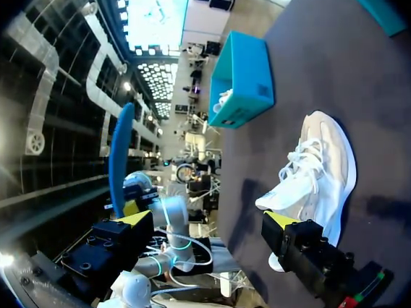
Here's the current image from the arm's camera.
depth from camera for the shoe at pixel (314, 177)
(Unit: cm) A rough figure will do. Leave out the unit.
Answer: 17
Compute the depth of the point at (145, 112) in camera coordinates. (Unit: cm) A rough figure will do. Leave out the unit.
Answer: 692
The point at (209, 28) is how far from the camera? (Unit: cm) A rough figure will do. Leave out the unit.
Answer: 386
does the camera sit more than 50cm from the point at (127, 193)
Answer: No.
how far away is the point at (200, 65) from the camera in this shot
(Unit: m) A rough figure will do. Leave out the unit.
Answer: 5.89
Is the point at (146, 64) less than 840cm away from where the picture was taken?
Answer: Yes.
